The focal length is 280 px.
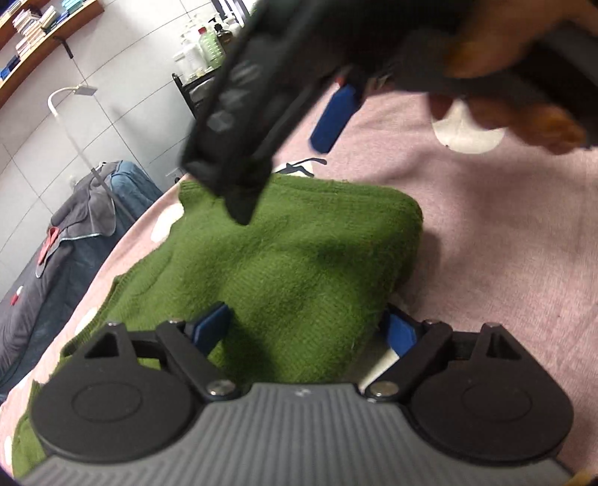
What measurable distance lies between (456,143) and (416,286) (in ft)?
0.432

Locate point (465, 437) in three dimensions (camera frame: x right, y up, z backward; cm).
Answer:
(3.3, -3.9, -3.8)

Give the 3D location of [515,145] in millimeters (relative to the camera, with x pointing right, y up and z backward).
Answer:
(169, 76, -161)

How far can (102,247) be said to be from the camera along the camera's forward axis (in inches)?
26.33

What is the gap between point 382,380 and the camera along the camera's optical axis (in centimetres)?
6.4

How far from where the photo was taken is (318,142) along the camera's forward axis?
0.600 ft

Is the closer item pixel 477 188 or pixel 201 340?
pixel 201 340

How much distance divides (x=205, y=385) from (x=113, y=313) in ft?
0.705

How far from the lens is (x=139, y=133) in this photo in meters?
1.128

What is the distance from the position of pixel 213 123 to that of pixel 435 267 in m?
0.135

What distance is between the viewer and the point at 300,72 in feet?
0.235

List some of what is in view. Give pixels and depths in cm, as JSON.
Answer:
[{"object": "sweater", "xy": [283, 261], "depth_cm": 14.9}, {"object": "bedspread", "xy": [504, 243], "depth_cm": 12.9}]

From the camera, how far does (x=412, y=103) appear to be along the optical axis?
0.741 feet

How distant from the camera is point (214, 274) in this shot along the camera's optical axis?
0.160 metres

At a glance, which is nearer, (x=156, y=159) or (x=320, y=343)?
(x=320, y=343)

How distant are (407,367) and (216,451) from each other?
55 millimetres

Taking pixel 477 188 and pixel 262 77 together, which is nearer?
pixel 262 77

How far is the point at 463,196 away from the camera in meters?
0.162
